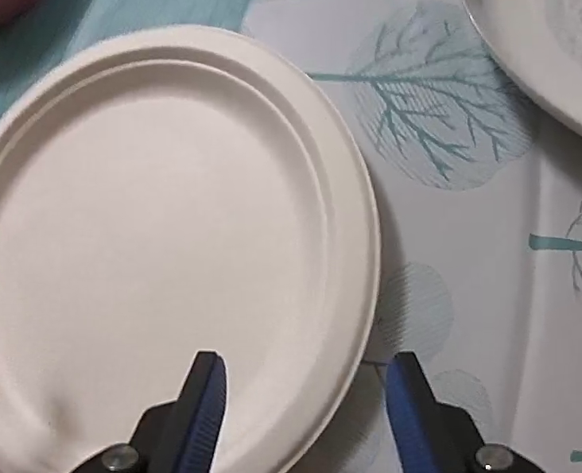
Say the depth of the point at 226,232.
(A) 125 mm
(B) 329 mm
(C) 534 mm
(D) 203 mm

(D) 203 mm

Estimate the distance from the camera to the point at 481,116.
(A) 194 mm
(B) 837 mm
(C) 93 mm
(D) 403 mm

(A) 194 mm

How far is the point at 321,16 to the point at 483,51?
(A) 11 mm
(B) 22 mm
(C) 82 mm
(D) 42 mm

(C) 82 mm

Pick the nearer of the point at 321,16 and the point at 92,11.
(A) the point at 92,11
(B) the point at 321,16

(B) the point at 321,16

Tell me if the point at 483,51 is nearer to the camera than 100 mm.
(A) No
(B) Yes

(A) No

